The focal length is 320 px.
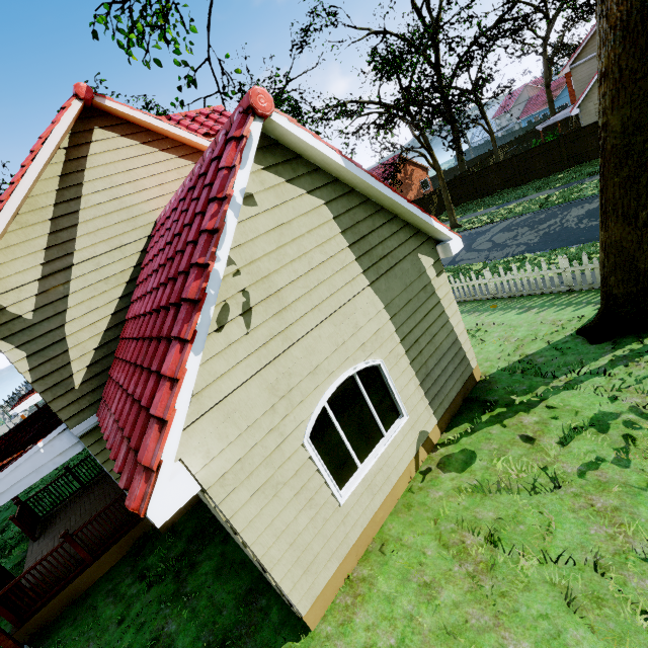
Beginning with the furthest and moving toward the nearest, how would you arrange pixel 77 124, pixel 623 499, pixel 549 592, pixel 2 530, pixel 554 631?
pixel 2 530 > pixel 77 124 > pixel 623 499 > pixel 549 592 > pixel 554 631

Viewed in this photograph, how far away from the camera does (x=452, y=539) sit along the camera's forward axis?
15.9 ft

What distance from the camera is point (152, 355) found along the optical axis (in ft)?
14.1

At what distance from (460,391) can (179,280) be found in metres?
6.12

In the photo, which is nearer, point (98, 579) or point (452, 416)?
point (452, 416)

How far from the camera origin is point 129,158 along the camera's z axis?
306 inches

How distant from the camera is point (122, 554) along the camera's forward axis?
788 cm

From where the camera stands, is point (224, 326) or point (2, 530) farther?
point (2, 530)

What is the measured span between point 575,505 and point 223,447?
4856 millimetres

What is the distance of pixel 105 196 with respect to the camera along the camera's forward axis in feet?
24.5

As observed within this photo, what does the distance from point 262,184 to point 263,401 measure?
2888mm

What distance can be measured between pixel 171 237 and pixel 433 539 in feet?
21.1

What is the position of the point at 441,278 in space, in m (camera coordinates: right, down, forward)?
(2.51, -0.96, 6.89)

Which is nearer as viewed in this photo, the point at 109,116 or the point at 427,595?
the point at 427,595

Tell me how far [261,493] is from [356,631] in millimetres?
2320

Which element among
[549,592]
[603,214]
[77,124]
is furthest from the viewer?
[77,124]

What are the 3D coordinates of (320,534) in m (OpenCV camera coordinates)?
(-0.05, 3.06, 4.71)

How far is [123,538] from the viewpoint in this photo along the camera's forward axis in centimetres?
790

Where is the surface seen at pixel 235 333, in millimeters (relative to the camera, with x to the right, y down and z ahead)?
(-1107, 120, 4047)

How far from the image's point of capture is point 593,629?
134 inches

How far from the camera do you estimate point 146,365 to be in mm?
4305

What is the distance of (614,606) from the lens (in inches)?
138

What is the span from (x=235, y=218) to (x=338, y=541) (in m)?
4.83
